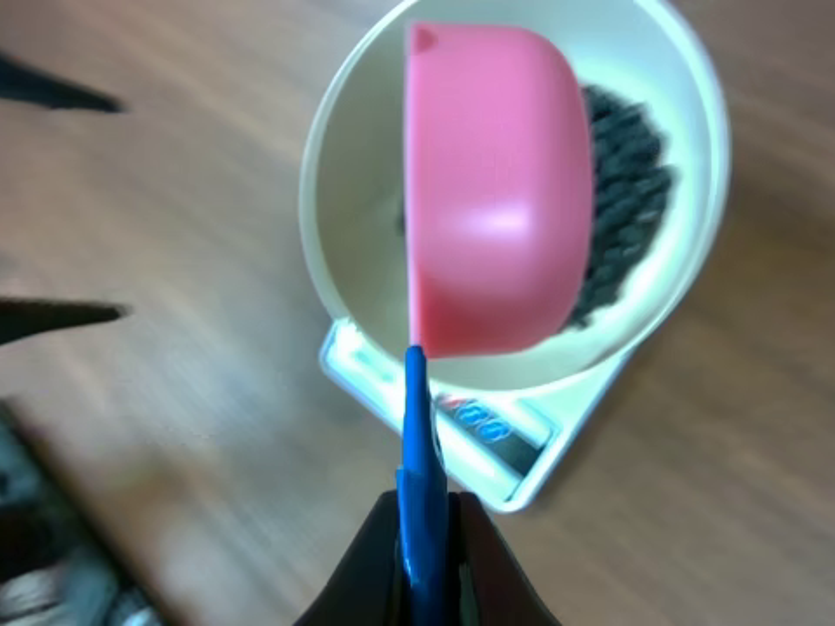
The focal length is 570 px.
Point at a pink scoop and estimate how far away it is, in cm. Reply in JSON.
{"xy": [498, 155], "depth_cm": 11.3}
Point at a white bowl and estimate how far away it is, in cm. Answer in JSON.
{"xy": [625, 40], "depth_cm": 21.4}
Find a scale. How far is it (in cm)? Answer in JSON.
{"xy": [505, 433], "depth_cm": 29.9}
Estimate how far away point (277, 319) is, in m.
0.394
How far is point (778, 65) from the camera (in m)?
0.260
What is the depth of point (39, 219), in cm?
52.0
